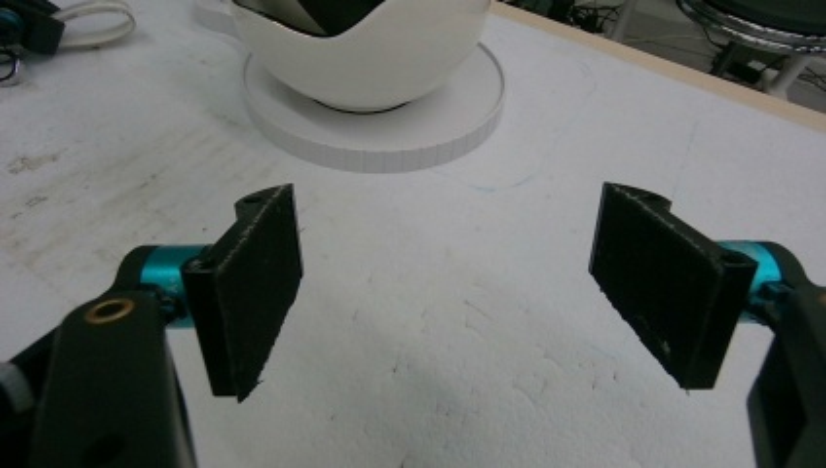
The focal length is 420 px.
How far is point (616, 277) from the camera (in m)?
0.10
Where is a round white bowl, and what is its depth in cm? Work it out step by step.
Pixel: (365, 71)
Edges: (256, 58), (469, 55)
Apparent size = sqrt((469 - 256)^2 + (58 - 55)^2) = 213 px
Real size: about 10.6 cm
Depth = focal length * real size / apparent size = 420 * 10.6 / 213 = 20.9 cm
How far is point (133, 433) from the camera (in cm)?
4.7
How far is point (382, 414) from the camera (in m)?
0.15
